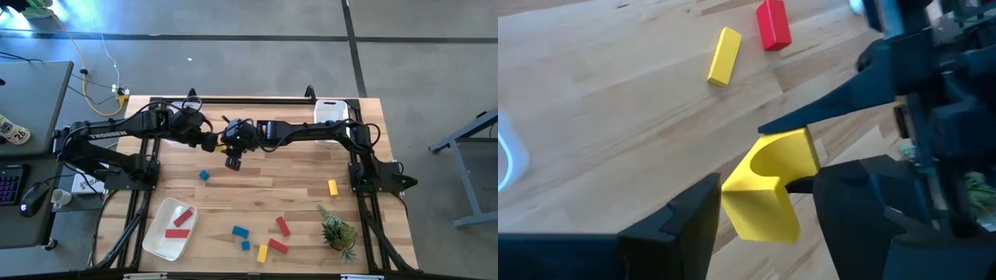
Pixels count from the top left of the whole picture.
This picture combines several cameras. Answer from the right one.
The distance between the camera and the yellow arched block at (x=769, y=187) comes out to 10.9 cm.
